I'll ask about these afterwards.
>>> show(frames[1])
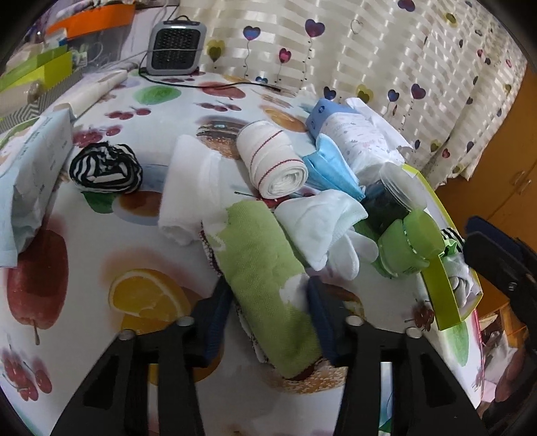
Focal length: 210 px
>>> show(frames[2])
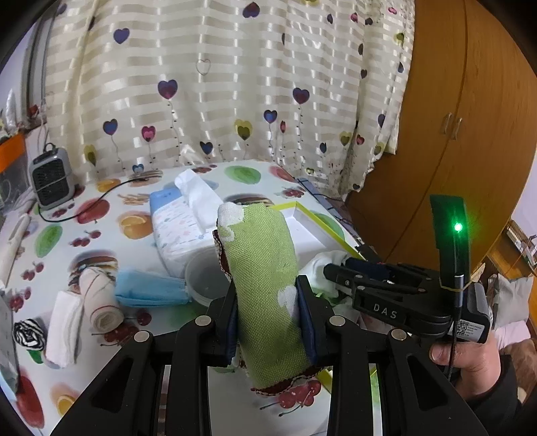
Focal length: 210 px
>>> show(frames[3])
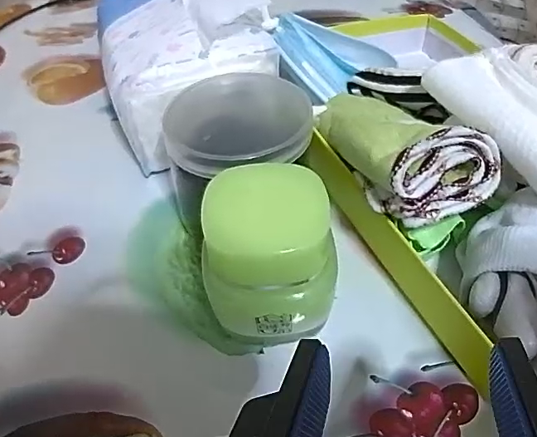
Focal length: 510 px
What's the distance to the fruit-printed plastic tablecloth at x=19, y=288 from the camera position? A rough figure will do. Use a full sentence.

The fruit-printed plastic tablecloth at x=19, y=288 has a depth from the camera of 24cm.

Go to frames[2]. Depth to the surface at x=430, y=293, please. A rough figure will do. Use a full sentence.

Relative to the camera, the surface at x=430, y=293 sits at a depth of 12cm.

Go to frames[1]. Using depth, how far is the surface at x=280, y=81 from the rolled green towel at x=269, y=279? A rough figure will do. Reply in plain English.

Straight-line distance, the surface at x=280, y=81 to the rolled green towel at x=269, y=279: 61cm.

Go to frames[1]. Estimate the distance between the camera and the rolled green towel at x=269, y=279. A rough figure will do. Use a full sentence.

From where the picture was taken, the rolled green towel at x=269, y=279 is about 10cm away.

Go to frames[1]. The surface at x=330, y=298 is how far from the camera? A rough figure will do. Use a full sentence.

The range from the camera to the surface at x=330, y=298 is 9cm.

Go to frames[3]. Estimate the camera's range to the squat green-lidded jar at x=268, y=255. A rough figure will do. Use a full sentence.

The photo places the squat green-lidded jar at x=268, y=255 at a depth of 17cm.

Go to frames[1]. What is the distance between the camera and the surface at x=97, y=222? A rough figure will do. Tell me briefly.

The surface at x=97, y=222 lies at roughly 12cm from the camera.

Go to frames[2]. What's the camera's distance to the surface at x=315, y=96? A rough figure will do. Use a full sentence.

The distance from the camera to the surface at x=315, y=96 is 64cm.

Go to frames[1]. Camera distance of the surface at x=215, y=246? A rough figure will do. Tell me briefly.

From the lens, the surface at x=215, y=246 is about 11cm away.

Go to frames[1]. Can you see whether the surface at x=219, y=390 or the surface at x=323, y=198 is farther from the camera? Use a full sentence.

When the surface at x=219, y=390 and the surface at x=323, y=198 are compared by camera distance, the farther is the surface at x=323, y=198.

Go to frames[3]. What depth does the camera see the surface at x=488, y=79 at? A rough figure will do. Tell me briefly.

The surface at x=488, y=79 appears at a camera distance of 22cm.

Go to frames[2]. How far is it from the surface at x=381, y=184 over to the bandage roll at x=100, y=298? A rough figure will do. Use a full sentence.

The bandage roll at x=100, y=298 lies at a distance from the surface at x=381, y=184 of about 109cm.

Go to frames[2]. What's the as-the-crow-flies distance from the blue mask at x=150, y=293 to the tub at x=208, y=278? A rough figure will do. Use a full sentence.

The blue mask at x=150, y=293 and the tub at x=208, y=278 are 7cm apart.

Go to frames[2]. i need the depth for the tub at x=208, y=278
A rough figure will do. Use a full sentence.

The range from the camera to the tub at x=208, y=278 is 19cm.

